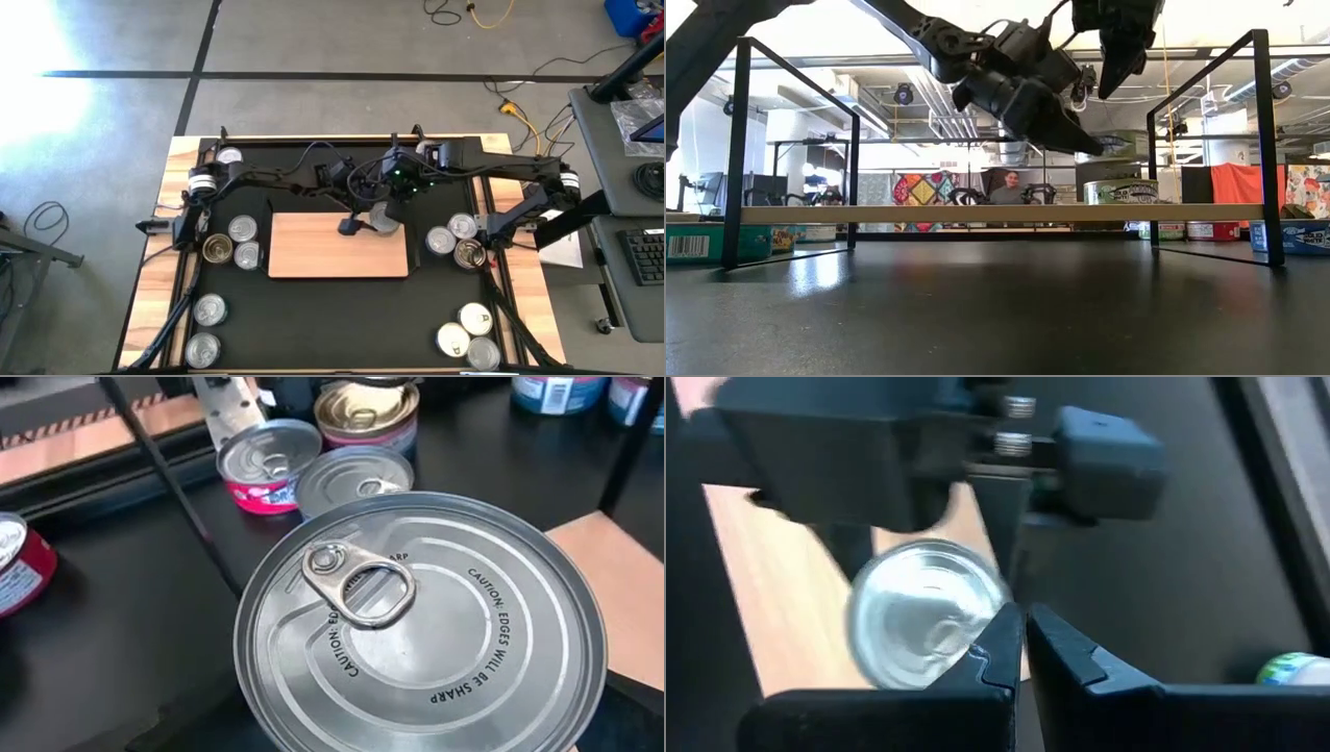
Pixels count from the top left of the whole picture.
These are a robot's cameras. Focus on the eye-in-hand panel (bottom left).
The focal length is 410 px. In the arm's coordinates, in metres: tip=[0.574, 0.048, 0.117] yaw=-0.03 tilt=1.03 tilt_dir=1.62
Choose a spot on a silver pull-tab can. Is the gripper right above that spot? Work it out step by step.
Silver pull-tab can: pixel (420, 649)
Where the gripper would land: (416, 673)
Offset right in the picture ≈ 0.002 m
Offset up in the picture ≈ -0.006 m, ignoring height (the point only appears above the landing spot because of the viewpoint)
Picture right, in the arm's axes = (cos(yaw), sin(yaw)) = (cos(-0.03), sin(-0.03)) = (1.000, -0.030)
Picture up, in the arm's axes = (-sin(yaw), cos(yaw)) = (0.030, 1.000)
Move = offset right × picture right + offset up × picture up = 0.002 × (1.000, -0.030) + (-0.006) × (0.030, 1.000) = (0.002, -0.006) m
Target = tip + move = (0.574, 0.048) + (0.002, -0.006) = (0.576, 0.042) m
Length of the move = √(0.002² + (-0.006)²) = 0.006 m
Lined up (within 0.02 m)? 0.006 < 0.02, so yes
